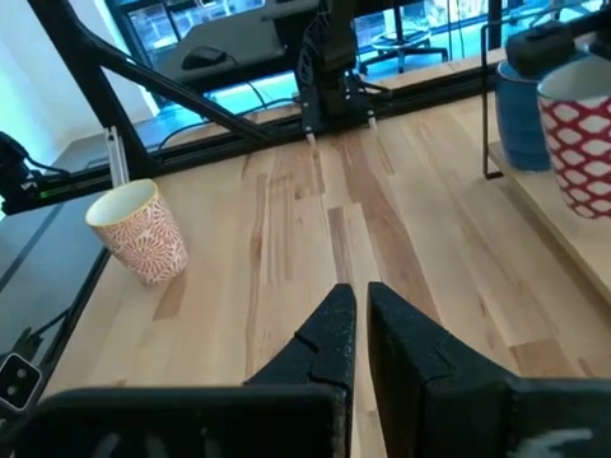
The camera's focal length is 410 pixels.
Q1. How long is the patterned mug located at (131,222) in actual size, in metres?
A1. 0.124 metres

